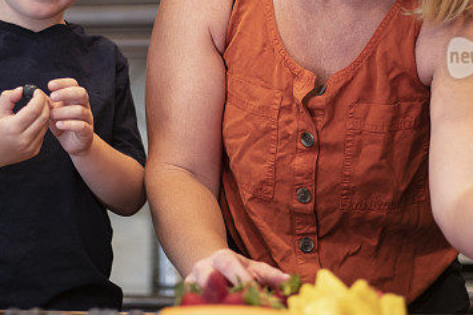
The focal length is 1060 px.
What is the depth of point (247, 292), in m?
0.89
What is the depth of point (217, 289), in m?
0.89
